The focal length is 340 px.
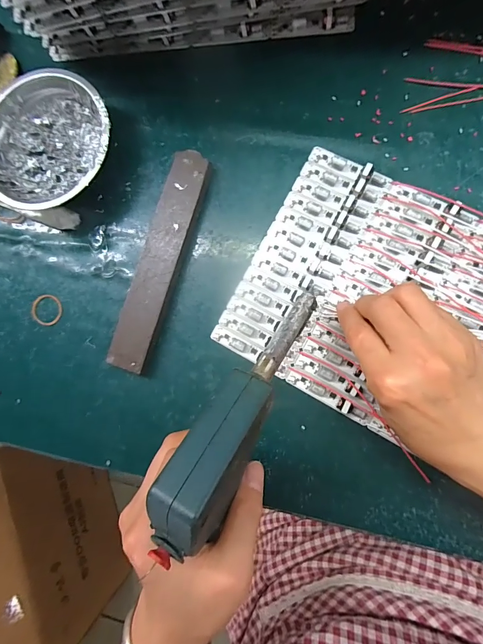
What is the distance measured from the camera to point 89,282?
32.5 cm

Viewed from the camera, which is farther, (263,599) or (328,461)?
(263,599)

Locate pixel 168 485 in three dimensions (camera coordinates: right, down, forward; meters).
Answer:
(-0.032, 0.073, 0.150)

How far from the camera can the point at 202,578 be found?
7.10 inches

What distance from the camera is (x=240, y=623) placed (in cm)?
36.1

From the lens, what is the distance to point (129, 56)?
13.41 inches

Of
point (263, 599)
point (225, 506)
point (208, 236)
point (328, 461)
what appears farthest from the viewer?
point (263, 599)

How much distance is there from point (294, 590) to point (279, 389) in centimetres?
22.2

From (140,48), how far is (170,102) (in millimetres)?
65

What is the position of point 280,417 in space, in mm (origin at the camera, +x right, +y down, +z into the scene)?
(33, 81, 288)

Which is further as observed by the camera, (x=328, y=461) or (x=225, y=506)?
(x=328, y=461)

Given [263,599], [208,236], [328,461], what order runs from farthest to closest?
[263,599], [208,236], [328,461]

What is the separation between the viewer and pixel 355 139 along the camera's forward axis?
292 mm

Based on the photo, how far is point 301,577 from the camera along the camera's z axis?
0.344 metres

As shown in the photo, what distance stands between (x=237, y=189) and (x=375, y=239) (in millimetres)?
131

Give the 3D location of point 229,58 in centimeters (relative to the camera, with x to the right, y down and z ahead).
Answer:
(-1.2, -24.9, 31.9)

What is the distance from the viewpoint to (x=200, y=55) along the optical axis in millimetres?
326

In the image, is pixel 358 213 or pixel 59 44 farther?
pixel 59 44

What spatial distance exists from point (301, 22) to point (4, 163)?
0.301 metres

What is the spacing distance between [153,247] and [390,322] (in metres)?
0.206

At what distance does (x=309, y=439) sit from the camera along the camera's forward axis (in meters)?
0.283

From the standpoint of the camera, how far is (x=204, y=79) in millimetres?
323

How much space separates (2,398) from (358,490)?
34.6 centimetres
